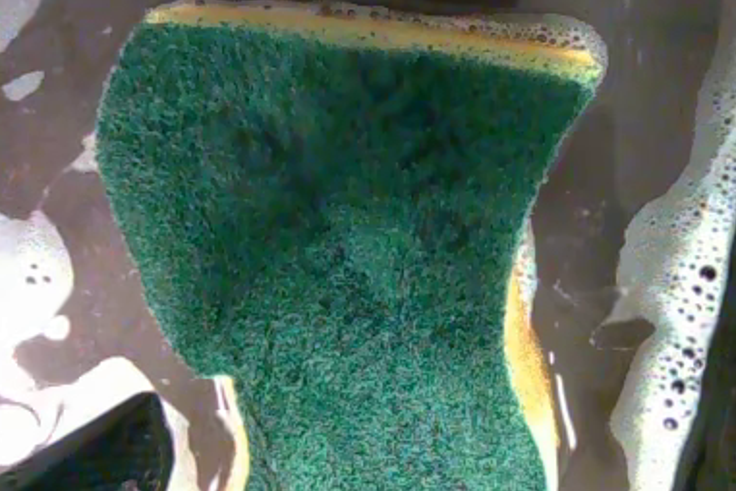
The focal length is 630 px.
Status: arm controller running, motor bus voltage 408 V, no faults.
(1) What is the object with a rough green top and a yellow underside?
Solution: A scrubbing sponge
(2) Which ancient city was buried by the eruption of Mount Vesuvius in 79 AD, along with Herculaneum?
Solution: Pompeii was buried by the eruption of Mount Vesuvius in 79 AD.
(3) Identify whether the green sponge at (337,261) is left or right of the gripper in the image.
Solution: left
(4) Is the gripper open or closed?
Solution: The gripper looks open, with dark parts at the lower left and right edges set well apart.
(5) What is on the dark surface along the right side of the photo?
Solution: White soapy foam
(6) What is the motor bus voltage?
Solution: 408 V
